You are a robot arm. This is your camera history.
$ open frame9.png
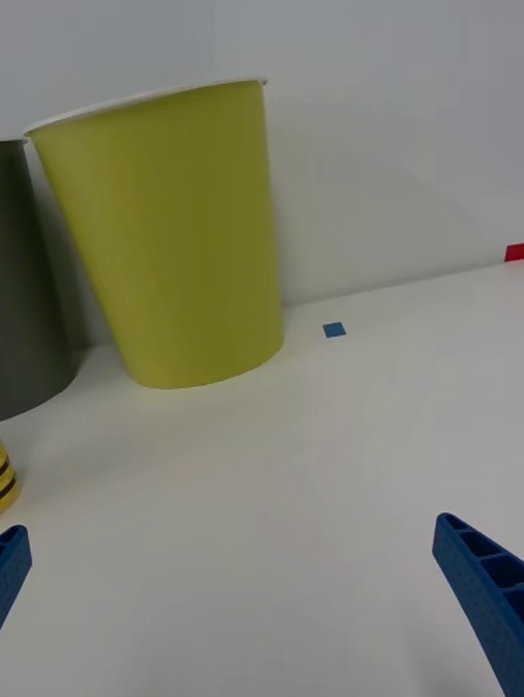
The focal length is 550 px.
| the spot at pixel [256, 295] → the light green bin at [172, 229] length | 9 cm |
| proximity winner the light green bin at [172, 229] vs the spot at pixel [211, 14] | the light green bin at [172, 229] |
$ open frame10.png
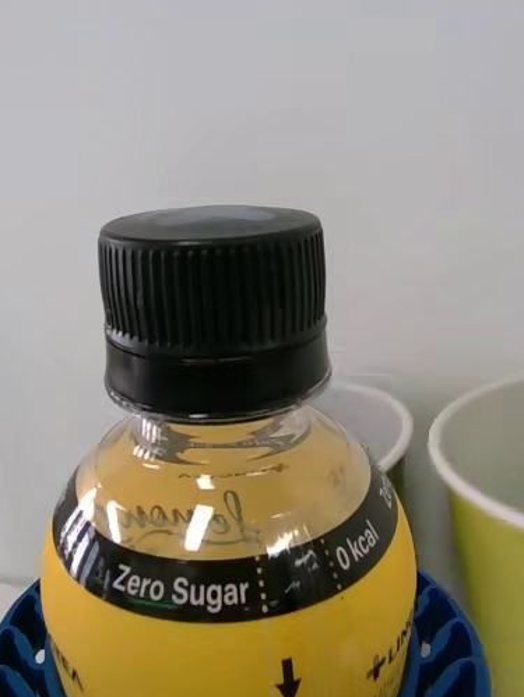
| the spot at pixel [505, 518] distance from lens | 21 cm |
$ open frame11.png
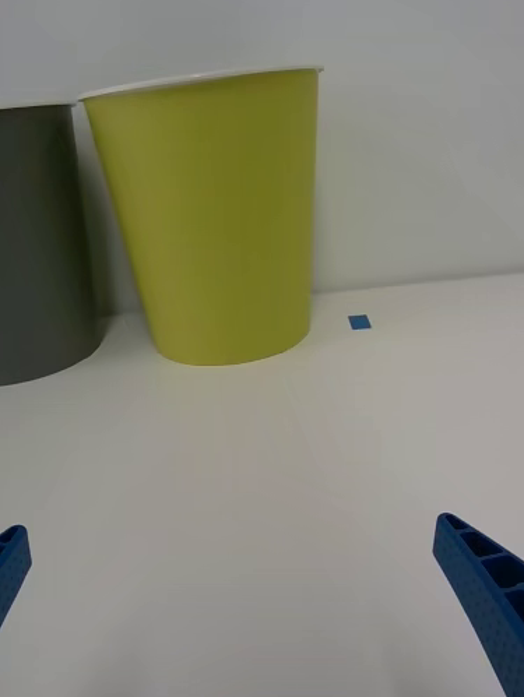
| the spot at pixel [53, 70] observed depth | 54 cm |
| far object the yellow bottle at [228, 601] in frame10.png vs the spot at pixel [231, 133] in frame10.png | the spot at pixel [231, 133] in frame10.png |
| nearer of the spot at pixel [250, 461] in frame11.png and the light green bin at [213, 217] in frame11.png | the spot at pixel [250, 461] in frame11.png |
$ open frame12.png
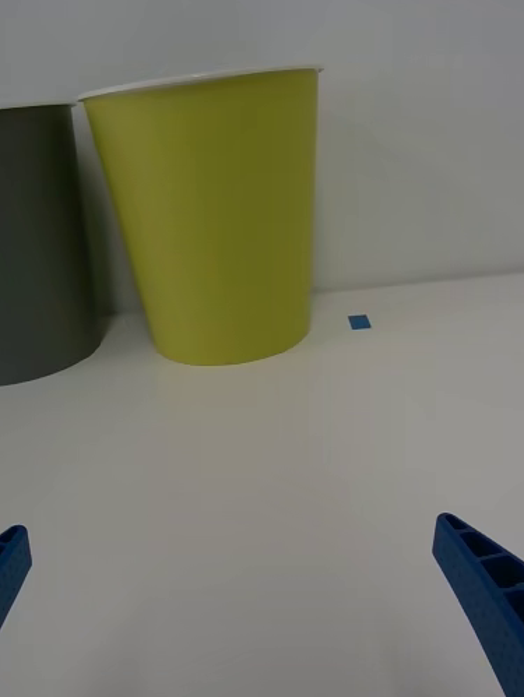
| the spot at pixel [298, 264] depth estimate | 49 cm |
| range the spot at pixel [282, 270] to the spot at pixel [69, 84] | 30 cm |
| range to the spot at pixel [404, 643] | 22 cm |
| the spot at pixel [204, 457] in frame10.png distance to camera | 9 cm |
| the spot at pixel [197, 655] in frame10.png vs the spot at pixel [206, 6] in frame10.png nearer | the spot at pixel [197, 655] in frame10.png |
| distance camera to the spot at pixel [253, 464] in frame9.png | 35 cm |
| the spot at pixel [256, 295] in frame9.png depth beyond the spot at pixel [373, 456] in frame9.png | 14 cm |
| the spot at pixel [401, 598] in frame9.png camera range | 23 cm |
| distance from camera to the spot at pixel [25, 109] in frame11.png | 42 cm |
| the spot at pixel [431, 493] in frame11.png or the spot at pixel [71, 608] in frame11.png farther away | the spot at pixel [431, 493] in frame11.png |
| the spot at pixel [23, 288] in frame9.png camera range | 48 cm |
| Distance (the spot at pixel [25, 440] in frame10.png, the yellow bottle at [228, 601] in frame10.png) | 49 cm |
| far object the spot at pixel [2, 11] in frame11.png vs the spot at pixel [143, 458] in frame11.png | the spot at pixel [2, 11] in frame11.png |
